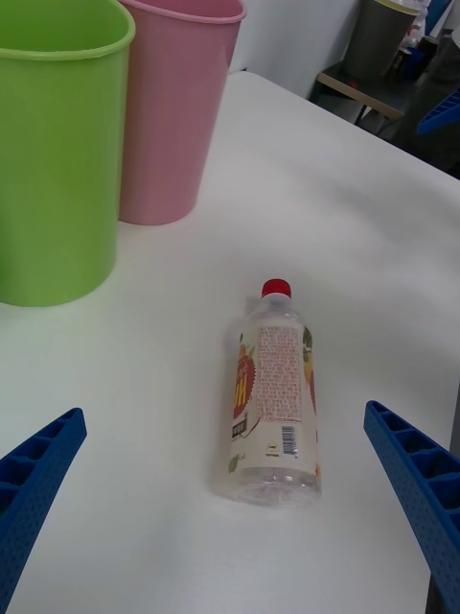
> Let me know the depth of the pink bin. Give it in cm. A rough figure will do.
35
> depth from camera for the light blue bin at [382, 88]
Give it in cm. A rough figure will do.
No light blue bin visible
> At which pixel can you see a grey bin, and how far away, in cm?
[379, 38], 130 centimetres
